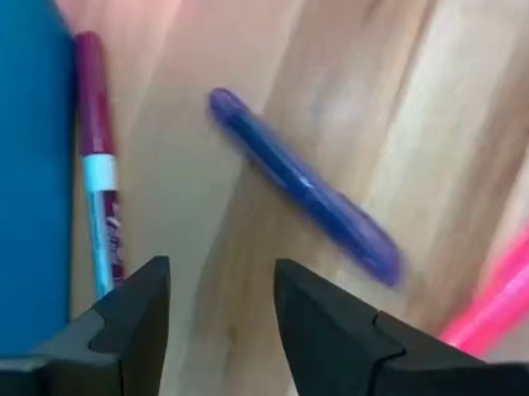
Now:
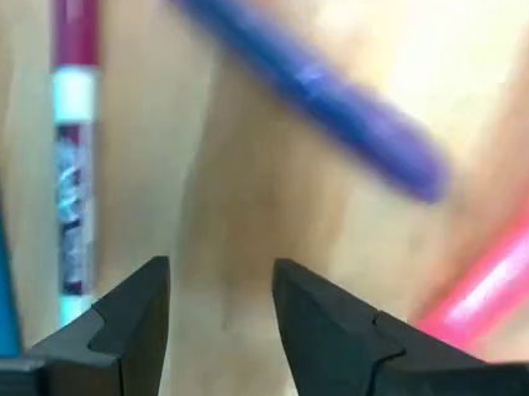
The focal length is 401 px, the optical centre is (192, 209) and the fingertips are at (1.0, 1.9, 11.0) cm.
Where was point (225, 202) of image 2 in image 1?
[236, 274]
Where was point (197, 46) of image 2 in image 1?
[229, 156]
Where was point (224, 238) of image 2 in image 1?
[233, 301]
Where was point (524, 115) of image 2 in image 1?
[465, 231]
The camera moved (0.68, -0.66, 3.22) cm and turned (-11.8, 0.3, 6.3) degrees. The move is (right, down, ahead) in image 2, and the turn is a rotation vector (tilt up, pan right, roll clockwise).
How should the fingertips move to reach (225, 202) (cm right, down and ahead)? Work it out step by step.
Same point in image 1: (236, 274)
Lens distortion: small
Without the rotation = (236, 274) rotated by (11.8, -0.3, -6.3) degrees = (236, 186)
Parallax in y = 186 − 202 = -16 px
Pixels from centre = 186 − 209 = -23 px
Depth = (focal length × move down − pixels from centre × move ahead) ÷ parallax = (401 × (-0.66) − (-23) × 3.22) ÷ (-16) = (-264.66 − (-74.06)) ÷ (-16) = -190.6 ÷ (-16) = 11.9 cm
Right of the camera = (x − centre x) × depth ÷ focal length = (225 − 192) × 11.9 ÷ 401 = 1.0 cm
Down from the camera = (y − centre y) × depth ÷ focal length = (202 − 209) × 11.9 ÷ 401 = -0.2 cm
Offset = (right, down, depth) − fingertips = (1.0, -0.2, 11.9) − (1.0, 1.9, 11.0) = (0.0, -2.1, 0.9) cm
Would closing now pinch that exact spot? no
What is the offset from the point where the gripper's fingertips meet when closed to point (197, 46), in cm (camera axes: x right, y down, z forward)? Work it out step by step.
Same point in image 1: (229, 156)
Lens distortion: small, but there's too little parallax to triangulate reliably
Depth ≈ 10.5 cm
Right of the camera = (x − centre x) × depth ÷ focal length = (197 − 192) × 10.5 ÷ 401 = 0.1 cm
Down from the camera = (y − centre y) × depth ÷ focal length = (46 − 209) × 10.5 ÷ 401 = -4.3 cm
Offset = (right, down, depth) − fingertips = (0.1, -4.3, 10.5) − (1.0, 1.9, 11.0) = (-0.9, -6.2, -0.5) cm
Would closing now pinch that exact spot? no
